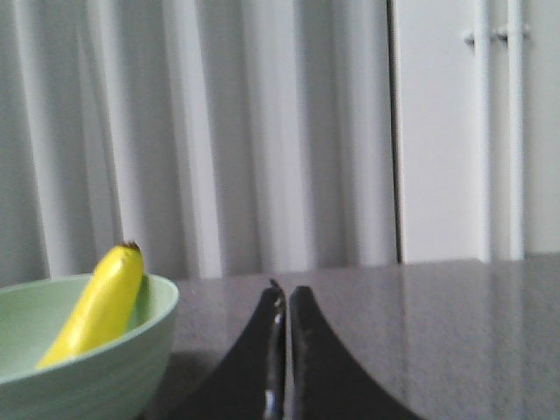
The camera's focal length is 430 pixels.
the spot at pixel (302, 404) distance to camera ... 65 mm
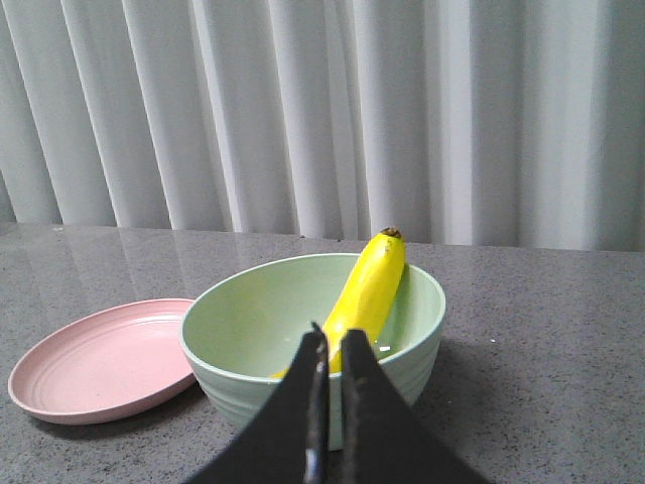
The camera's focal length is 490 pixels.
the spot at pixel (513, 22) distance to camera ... 620 mm
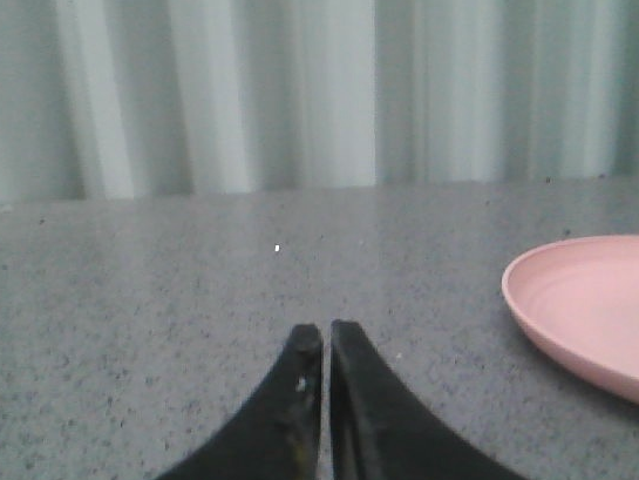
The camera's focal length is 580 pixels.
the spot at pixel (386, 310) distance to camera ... 381 mm
